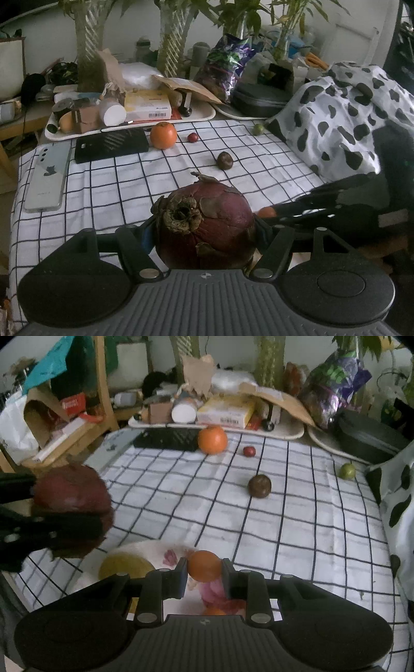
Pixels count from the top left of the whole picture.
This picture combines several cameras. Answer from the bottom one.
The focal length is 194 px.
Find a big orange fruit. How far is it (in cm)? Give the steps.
Position in the image: (213, 439)
Endpoints: (197, 443), (227, 437)
Span in pixels = √((227 − 197)² + (443 − 437)²) = 31 px
Actual span ≈ 5.0 cm
Depth = focal length × actual span / span in pixels = 194 × 5.0 / 31 = 31.3 cm
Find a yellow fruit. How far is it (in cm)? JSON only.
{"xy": [124, 566], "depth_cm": 15.3}
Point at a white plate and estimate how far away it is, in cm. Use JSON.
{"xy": [145, 546], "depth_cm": 19.3}
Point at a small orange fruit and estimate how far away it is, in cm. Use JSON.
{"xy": [204, 566], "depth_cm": 13.6}
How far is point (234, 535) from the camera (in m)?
0.225
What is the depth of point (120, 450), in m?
0.366
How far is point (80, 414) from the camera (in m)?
0.602
